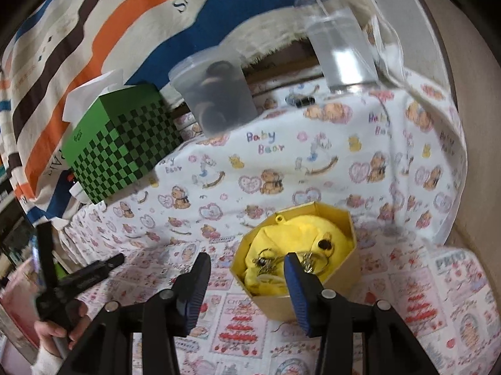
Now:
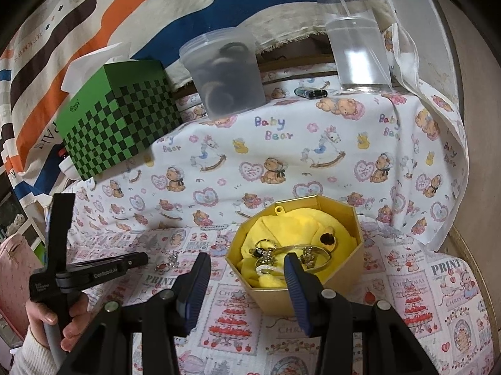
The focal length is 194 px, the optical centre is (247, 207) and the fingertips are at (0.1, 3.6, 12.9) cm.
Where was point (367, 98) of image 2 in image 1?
[353, 99]
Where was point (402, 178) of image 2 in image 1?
[398, 175]
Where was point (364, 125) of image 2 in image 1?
[353, 128]
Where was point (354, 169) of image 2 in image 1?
[348, 172]
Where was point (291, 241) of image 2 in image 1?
[292, 248]
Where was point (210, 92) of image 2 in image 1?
[202, 112]
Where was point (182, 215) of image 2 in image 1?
[190, 230]
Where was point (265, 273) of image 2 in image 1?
[267, 281]
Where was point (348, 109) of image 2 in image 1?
[335, 113]
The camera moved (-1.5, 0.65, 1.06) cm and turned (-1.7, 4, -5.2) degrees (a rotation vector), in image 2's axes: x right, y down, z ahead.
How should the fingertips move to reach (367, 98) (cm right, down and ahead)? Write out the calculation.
Same point in image 1: (353, 99)
Lens distortion: too large to triangulate
Depth by eye ~ 14.3 cm
Right of the camera ~ 11.9 cm
Down from the camera ~ -10.9 cm
From the fingertips = (right, down, depth) - fingertips = (11.9, -10.9, 14.3) - (0.1, 3.6, 12.9) = (11.8, -14.5, 1.4) cm
Between the fingers? no
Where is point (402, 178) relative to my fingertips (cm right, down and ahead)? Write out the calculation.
Same point in image 1: (398, 175)
Lens distortion: too large to triangulate
Depth by eye ~ 16.0 cm
Right of the camera ~ 16.9 cm
Down from the camera ~ -3.1 cm
From the fingertips = (right, down, depth) - fingertips = (16.9, -3.1, 16.0) - (0.1, 3.6, 12.9) = (16.8, -6.7, 3.1) cm
Between the fingers? no
